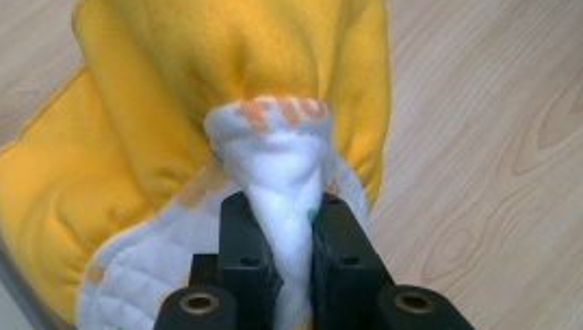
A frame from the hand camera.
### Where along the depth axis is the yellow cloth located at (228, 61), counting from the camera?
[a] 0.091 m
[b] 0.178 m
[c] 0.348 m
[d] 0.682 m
a

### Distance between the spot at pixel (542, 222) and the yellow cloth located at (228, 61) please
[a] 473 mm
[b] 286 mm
b

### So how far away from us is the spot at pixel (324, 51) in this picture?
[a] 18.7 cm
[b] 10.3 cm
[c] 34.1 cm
b

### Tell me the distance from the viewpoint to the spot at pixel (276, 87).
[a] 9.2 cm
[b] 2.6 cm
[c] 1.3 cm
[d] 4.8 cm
a

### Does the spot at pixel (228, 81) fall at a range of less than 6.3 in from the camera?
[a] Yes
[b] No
a

